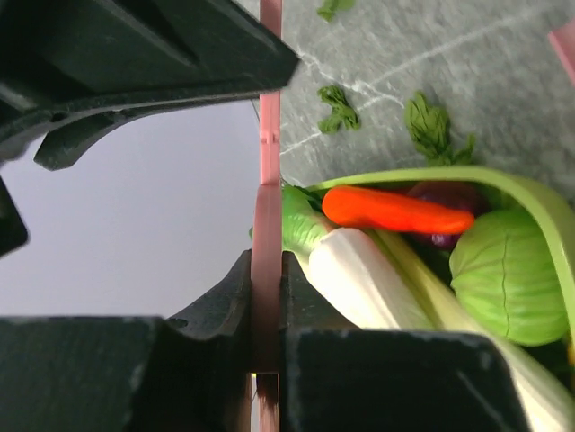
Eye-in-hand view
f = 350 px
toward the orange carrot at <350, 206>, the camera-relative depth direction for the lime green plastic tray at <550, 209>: farther
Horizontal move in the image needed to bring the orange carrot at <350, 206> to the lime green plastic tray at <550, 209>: right.
